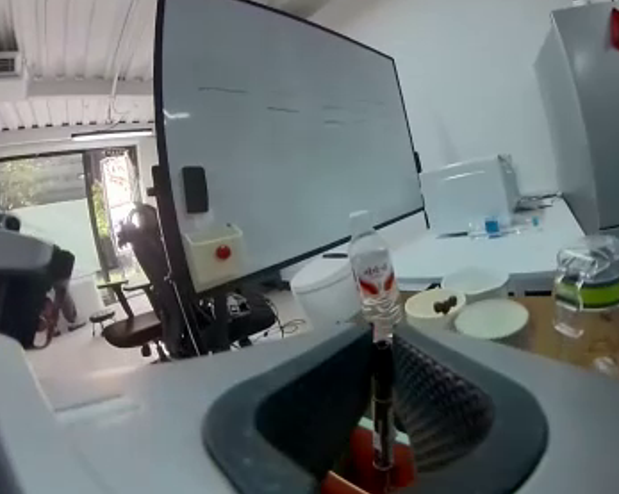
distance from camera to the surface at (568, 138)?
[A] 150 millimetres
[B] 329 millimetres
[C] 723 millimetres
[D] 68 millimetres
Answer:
C
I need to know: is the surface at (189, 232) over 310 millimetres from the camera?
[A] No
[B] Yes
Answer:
B
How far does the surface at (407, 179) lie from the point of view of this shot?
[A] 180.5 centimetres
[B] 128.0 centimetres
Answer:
B
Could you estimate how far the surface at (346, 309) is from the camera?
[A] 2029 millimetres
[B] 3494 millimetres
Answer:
A
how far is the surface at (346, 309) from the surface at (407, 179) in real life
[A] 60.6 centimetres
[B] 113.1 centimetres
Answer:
B
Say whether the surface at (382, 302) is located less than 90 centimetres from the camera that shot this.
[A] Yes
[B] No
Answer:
A
